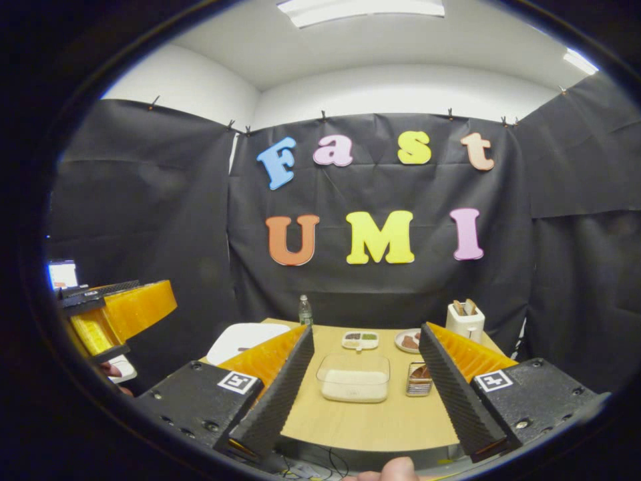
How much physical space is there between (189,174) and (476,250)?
1740mm

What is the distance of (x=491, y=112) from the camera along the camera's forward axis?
1007 mm

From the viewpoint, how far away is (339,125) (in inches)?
47.72

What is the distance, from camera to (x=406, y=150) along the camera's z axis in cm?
109.8

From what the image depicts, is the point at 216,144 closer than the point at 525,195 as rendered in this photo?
No

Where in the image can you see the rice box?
[354, 386]

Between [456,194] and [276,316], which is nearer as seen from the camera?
[456,194]

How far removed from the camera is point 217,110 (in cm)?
142.7

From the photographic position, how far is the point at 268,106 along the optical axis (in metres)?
1.71

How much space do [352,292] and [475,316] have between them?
0.64 metres

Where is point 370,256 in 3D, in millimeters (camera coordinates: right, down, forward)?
(264, 94, 1105)

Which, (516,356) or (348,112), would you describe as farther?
(348,112)

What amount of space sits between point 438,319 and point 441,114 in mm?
1495

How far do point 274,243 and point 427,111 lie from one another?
144.2 centimetres

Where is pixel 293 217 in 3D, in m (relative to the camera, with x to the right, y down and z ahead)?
(-0.158, -0.149, 1.225)

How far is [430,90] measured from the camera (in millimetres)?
1223

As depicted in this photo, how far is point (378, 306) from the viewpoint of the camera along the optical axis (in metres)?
1.05

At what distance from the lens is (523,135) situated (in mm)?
760
